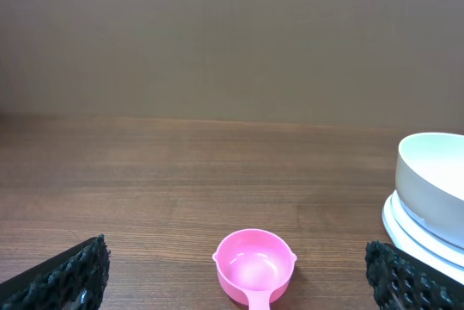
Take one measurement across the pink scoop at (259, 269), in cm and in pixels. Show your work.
Physical size ≈ 7.3 cm
Edge pixels: (219, 245), (286, 286)
Size in the image = √((286 - 219)² + (286 - 245)²) = 79 px
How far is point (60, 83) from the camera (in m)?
0.585
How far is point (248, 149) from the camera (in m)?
0.514
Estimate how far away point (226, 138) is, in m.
0.550
